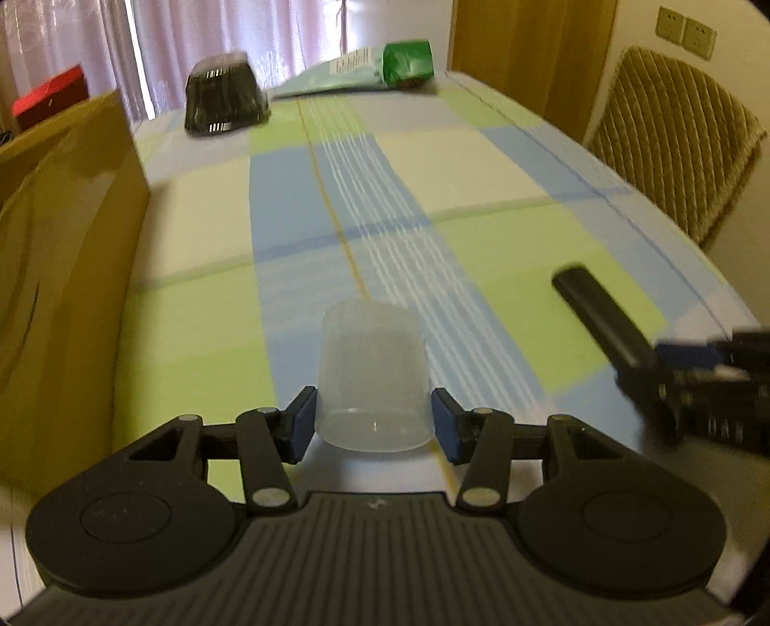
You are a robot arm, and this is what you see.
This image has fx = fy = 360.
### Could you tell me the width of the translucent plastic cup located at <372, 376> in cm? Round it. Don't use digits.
five centimetres

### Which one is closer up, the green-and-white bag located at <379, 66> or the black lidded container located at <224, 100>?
the black lidded container

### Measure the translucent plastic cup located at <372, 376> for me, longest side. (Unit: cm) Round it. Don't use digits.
seven centimetres

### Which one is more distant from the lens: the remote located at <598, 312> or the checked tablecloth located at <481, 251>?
the checked tablecloth

